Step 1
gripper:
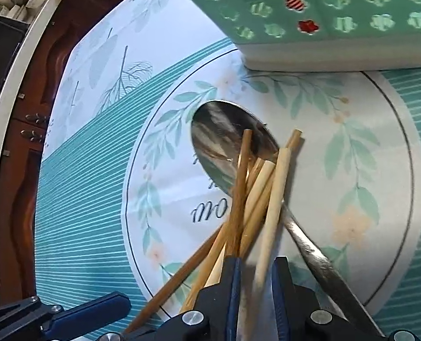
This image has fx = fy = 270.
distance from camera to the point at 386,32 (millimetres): 136
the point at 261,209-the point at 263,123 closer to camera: point at 261,209
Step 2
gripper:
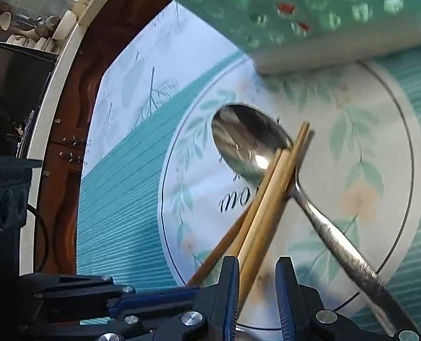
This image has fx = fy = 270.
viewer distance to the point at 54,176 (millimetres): 665
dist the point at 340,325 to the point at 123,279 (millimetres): 341
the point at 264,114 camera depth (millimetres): 220
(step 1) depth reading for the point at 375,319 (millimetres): 130
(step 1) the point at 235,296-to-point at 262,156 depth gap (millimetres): 101
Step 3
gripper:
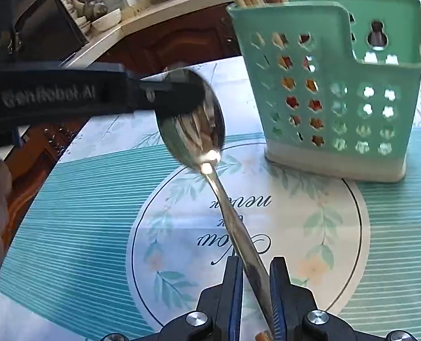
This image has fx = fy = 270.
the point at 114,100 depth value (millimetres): 88
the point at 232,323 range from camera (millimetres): 68
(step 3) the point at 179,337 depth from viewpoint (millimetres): 61
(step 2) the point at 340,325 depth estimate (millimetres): 66
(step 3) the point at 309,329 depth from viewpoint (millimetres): 61
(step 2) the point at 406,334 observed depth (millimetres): 53
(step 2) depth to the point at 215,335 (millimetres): 72
